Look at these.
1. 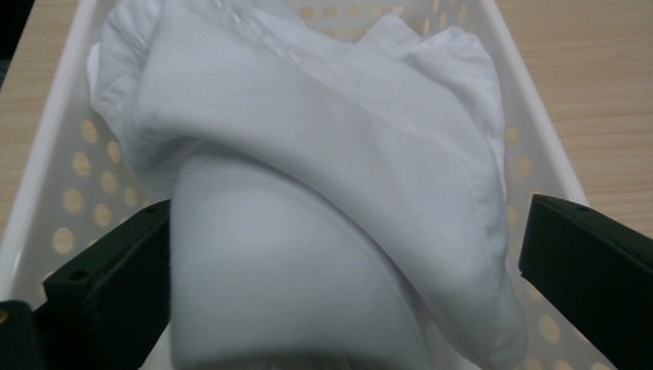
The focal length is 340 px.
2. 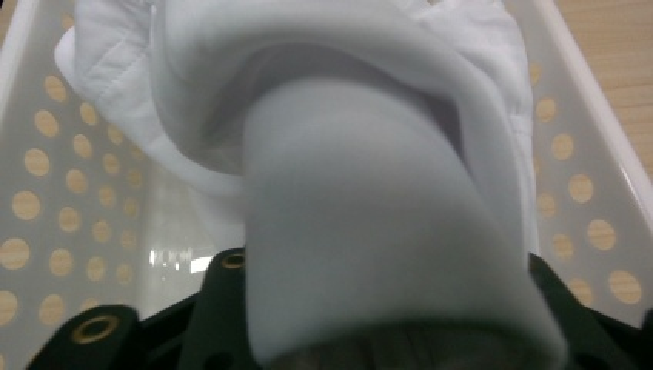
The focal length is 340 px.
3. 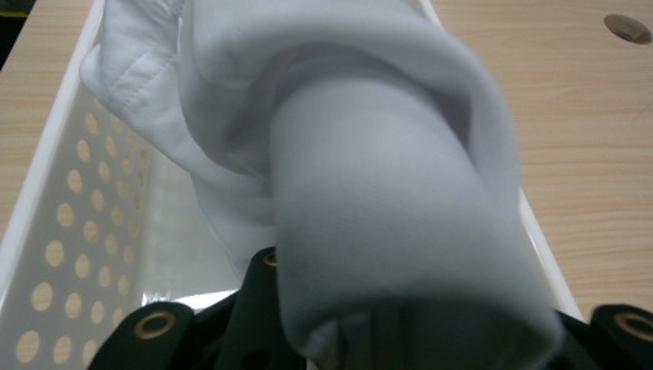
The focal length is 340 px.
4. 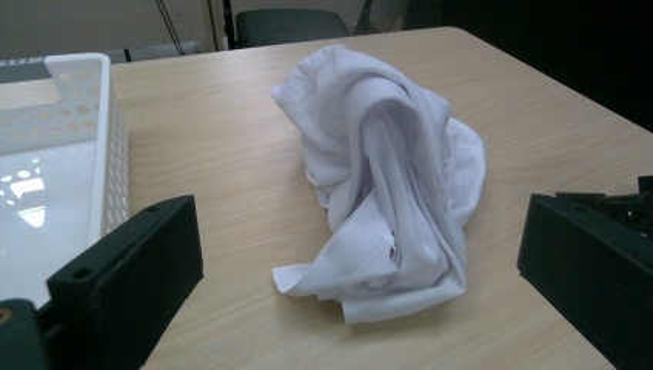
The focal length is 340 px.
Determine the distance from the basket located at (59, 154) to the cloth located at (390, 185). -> About 29.4 cm apart.
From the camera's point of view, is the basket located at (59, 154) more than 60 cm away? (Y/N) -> N
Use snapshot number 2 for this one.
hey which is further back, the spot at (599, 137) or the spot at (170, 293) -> The spot at (170, 293) is more distant.
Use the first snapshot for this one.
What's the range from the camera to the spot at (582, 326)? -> Roughly 7.1 cm.
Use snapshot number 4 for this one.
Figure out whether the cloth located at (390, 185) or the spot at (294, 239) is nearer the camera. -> The cloth located at (390, 185), I think.
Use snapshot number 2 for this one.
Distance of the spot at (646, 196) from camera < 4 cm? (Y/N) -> N
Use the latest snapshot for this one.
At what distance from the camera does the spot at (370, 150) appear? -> Around 19.1 cm.
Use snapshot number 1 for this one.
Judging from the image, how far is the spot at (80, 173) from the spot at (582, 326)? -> Around 15.3 cm, point to point.
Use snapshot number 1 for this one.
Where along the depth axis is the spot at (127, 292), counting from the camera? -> The spot at (127, 292) sits about 6.1 cm away.
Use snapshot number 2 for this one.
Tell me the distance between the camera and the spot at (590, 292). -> I'd say 9.7 cm.
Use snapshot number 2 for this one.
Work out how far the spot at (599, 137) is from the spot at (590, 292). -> approx 4.5 cm
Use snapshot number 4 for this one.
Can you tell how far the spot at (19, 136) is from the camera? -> The camera is 28.7 cm from the spot at (19, 136).
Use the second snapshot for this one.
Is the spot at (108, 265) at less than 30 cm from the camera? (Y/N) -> Y
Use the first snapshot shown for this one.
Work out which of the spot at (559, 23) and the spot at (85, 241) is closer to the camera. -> The spot at (85, 241), I think.
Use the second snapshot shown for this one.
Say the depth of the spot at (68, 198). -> It's 11.1 cm away.
